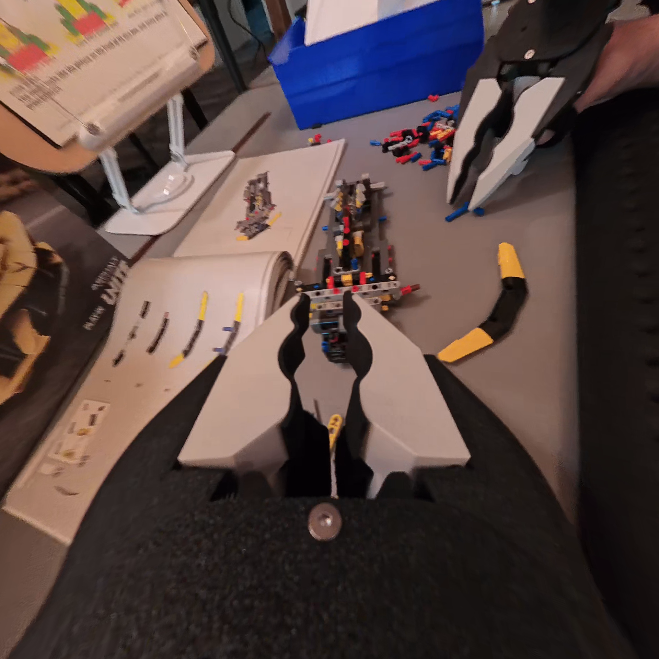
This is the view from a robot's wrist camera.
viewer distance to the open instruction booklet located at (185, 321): 27 centimetres
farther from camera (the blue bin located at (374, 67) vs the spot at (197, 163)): the spot at (197, 163)
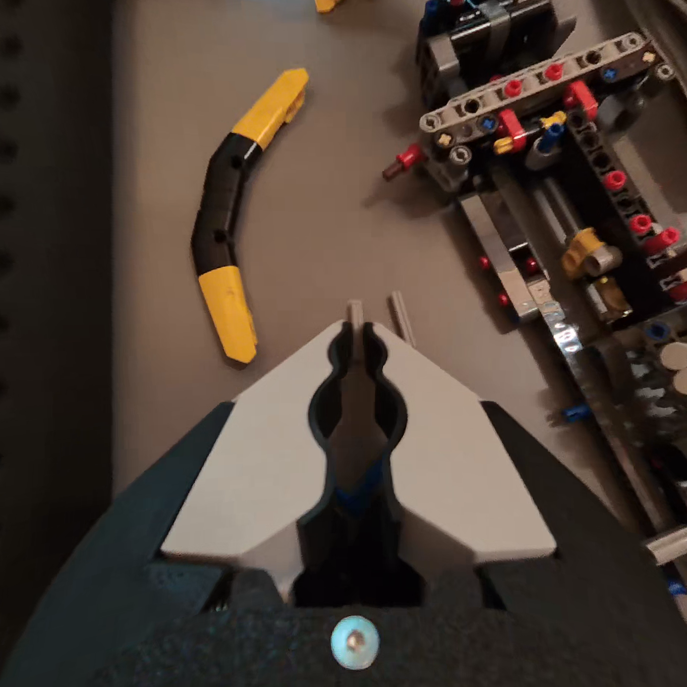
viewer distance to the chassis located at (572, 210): 15 centimetres
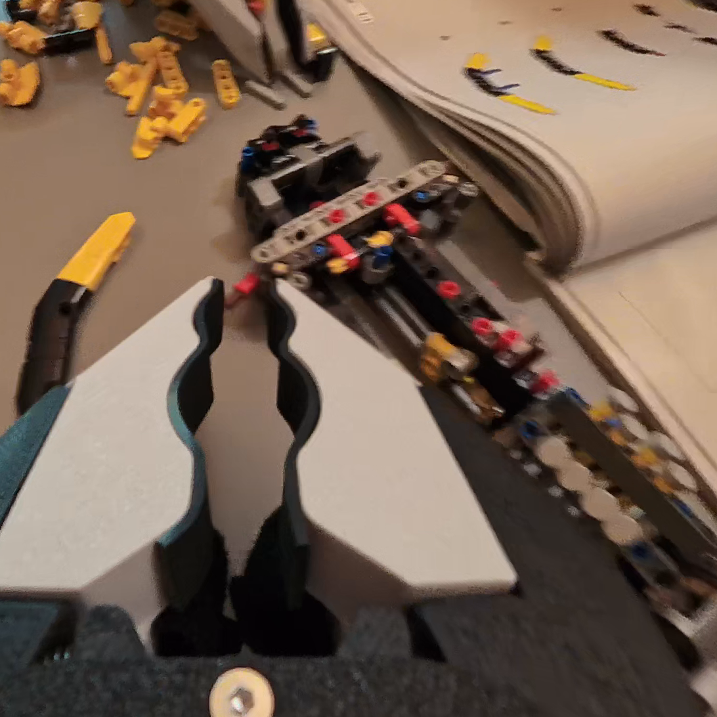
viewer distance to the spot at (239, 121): 24 centimetres
